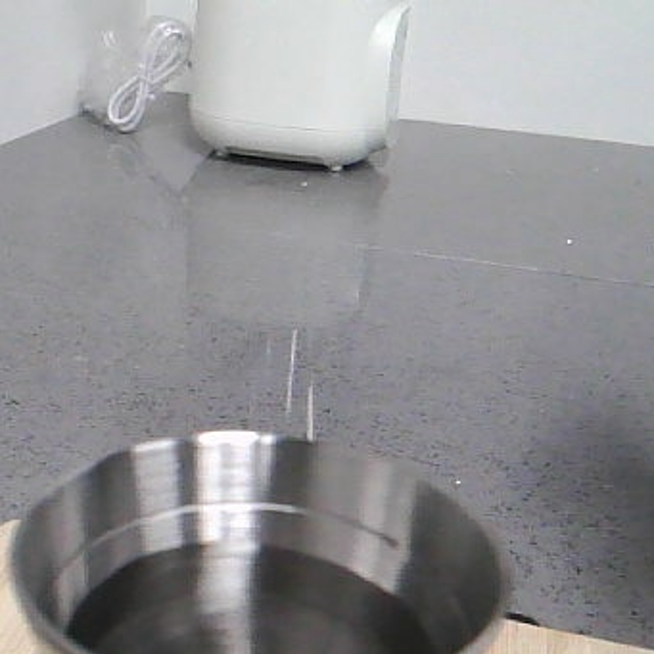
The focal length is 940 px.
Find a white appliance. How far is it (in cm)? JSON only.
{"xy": [294, 75], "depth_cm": 91.1}
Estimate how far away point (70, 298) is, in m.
0.604
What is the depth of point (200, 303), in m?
0.615
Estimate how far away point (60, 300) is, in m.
0.600
